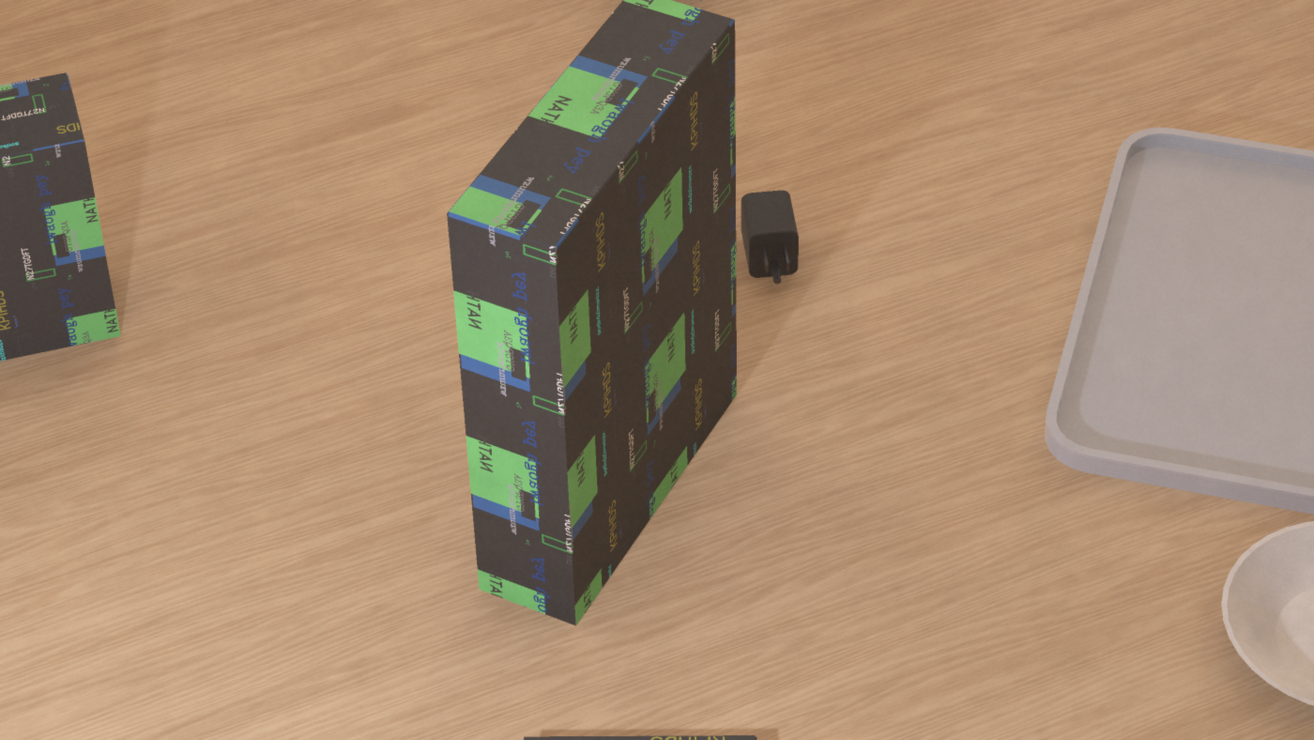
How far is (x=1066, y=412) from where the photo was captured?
6.367 ft

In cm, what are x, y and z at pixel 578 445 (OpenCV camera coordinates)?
(-4.1, 4.0, 175.1)

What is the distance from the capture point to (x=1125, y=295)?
201.1cm

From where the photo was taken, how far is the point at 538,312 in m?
1.675

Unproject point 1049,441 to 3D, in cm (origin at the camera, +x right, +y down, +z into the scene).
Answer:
(22.6, 4.1, 191.9)

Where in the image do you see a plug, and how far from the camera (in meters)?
(770, 234), 2.008 meters

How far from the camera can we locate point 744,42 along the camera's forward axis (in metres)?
2.196

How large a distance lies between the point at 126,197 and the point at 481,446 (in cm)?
43.4

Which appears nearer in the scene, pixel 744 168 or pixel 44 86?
pixel 44 86

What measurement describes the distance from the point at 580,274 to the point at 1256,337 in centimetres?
49.9

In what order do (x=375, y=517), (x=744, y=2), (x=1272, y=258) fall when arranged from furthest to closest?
1. (x=744, y=2)
2. (x=1272, y=258)
3. (x=375, y=517)

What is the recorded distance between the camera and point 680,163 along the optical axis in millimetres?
1758

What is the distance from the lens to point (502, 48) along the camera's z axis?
2.197 meters

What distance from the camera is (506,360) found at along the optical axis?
67.38 inches

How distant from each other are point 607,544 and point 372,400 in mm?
204

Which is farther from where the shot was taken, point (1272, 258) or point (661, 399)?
point (1272, 258)

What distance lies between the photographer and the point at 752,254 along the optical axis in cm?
201.8

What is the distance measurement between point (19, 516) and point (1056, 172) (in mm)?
678
